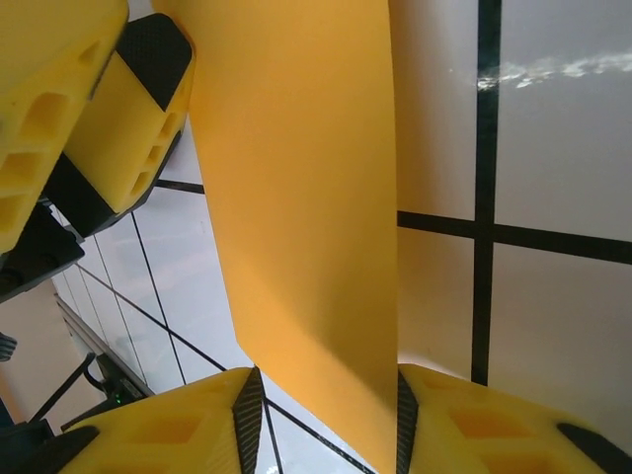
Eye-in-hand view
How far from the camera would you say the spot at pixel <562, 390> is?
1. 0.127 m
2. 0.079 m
2. 0.079 m
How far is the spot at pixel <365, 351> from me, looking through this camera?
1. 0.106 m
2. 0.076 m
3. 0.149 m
1. 0.106 m
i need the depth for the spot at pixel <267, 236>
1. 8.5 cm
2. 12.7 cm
2. 12.7 cm
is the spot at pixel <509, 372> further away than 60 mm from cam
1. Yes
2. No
1. Yes
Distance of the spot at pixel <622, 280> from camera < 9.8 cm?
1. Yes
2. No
1. Yes
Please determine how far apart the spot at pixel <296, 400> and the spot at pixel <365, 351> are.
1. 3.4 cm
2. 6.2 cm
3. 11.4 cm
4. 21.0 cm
2. 6.2 cm
